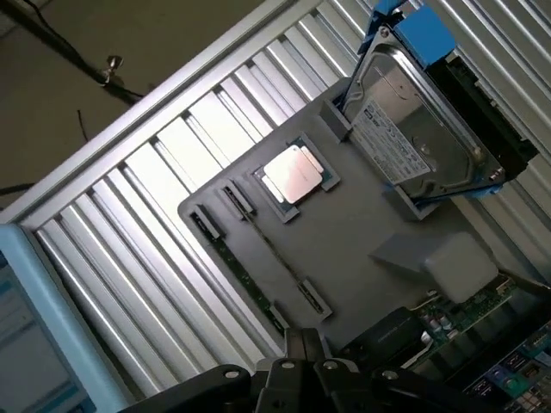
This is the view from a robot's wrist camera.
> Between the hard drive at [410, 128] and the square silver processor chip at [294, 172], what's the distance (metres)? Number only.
0.118
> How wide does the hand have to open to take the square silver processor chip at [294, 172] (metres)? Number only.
0.049
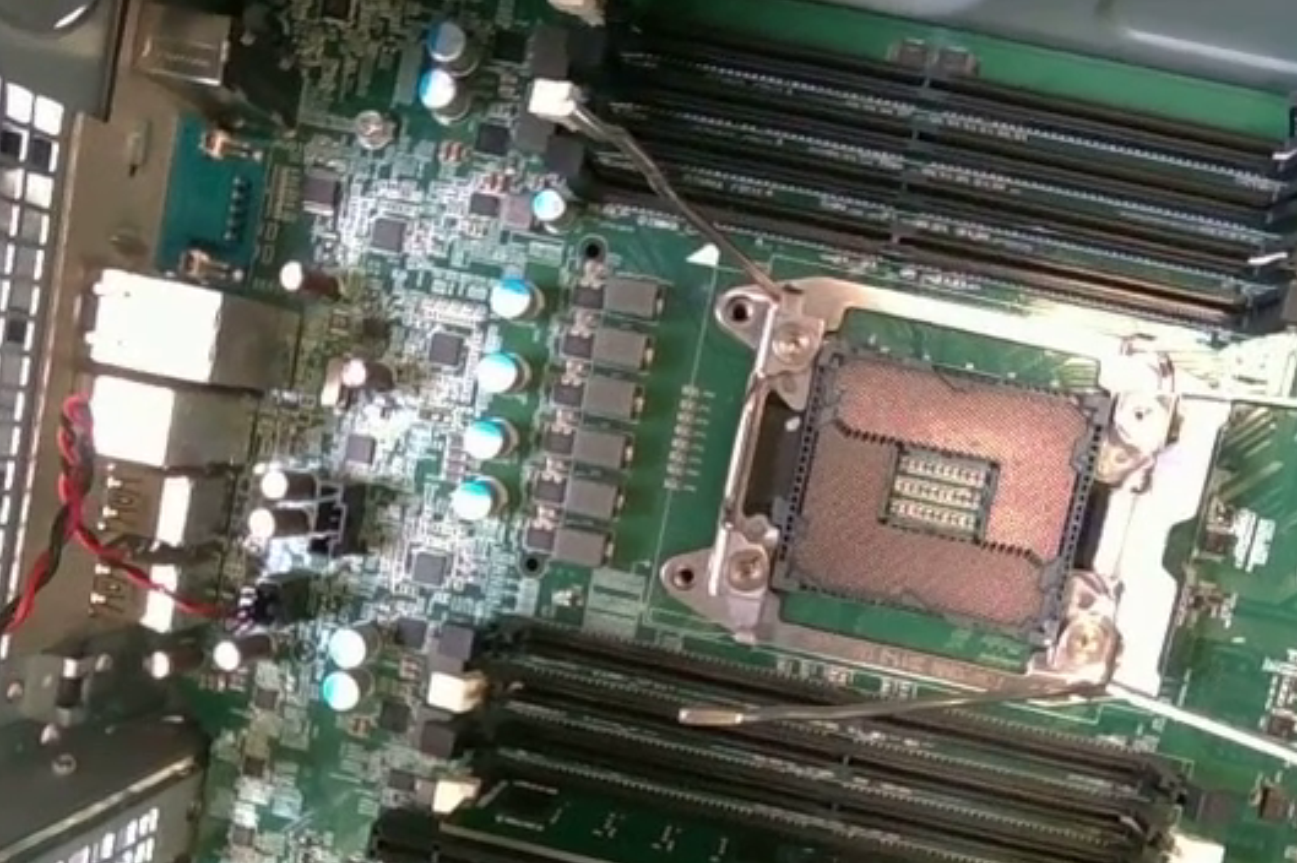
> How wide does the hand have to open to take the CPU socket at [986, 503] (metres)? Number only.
0.087
